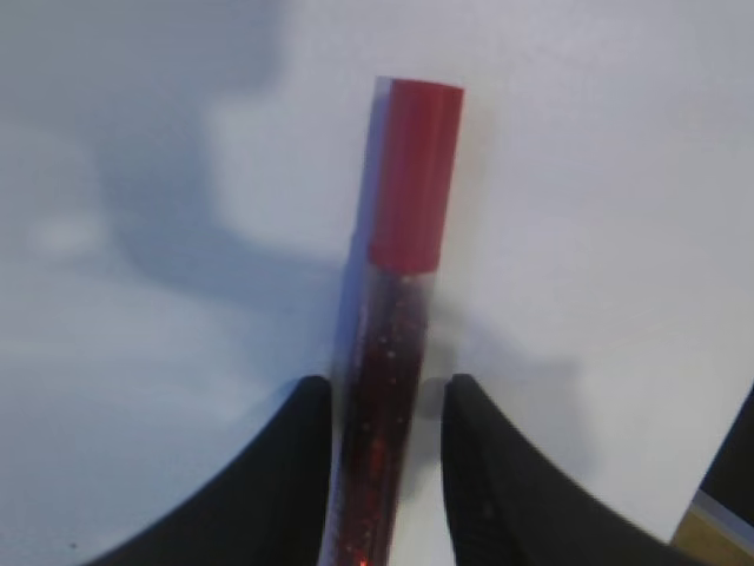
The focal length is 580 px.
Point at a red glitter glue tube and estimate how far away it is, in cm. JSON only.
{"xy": [422, 109], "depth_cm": 9.5}
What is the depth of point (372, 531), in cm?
12.3
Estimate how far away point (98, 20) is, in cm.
9.4
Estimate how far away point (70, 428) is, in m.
0.121
